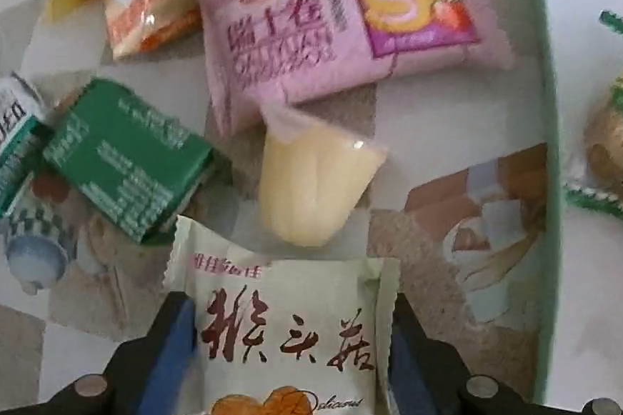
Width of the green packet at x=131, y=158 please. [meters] 0.040 metres
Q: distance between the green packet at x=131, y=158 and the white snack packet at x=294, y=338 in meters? 0.084 metres
